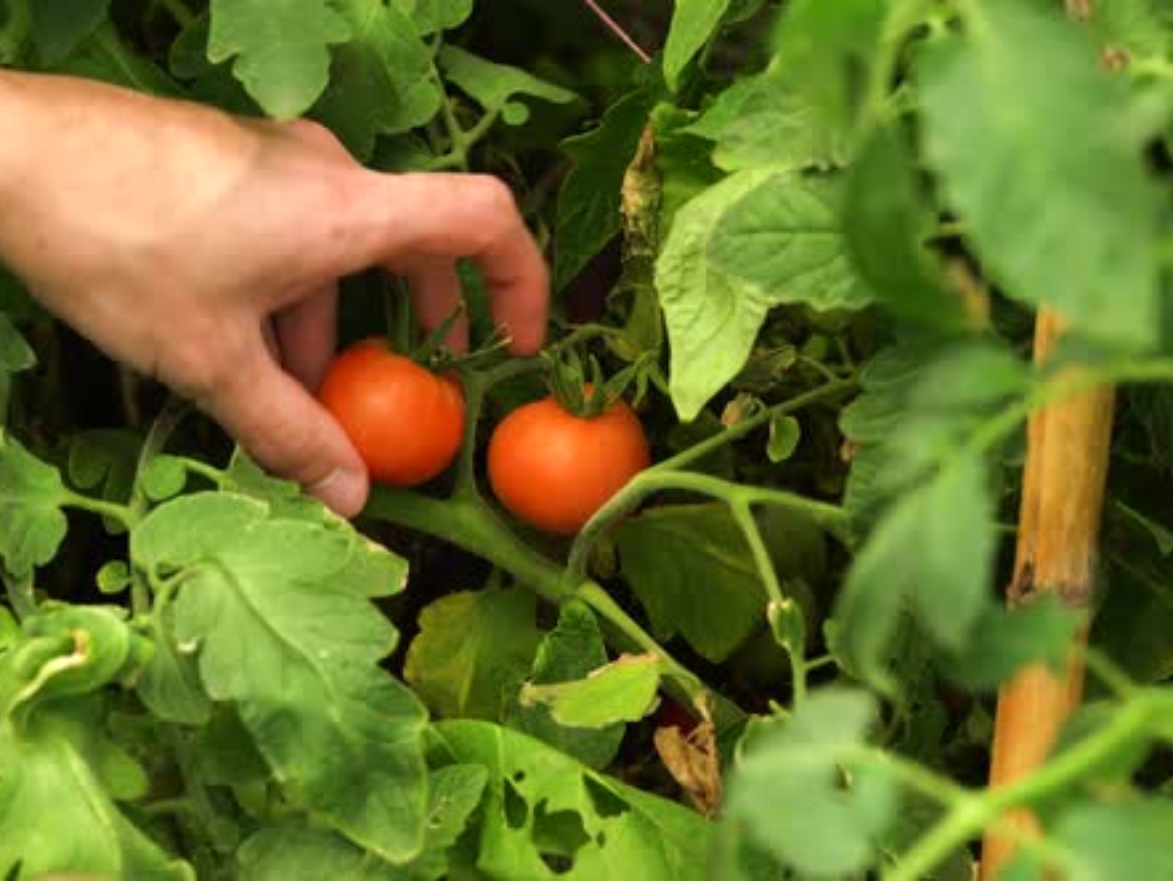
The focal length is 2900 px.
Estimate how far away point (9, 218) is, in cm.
74.8
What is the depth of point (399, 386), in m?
0.812
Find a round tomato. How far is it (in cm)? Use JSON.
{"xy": [563, 463], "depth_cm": 81.8}
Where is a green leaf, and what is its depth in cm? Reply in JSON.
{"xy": [309, 648], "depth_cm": 70.8}
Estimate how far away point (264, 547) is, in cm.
72.0
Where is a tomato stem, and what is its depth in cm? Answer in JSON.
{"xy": [524, 566], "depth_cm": 84.5}
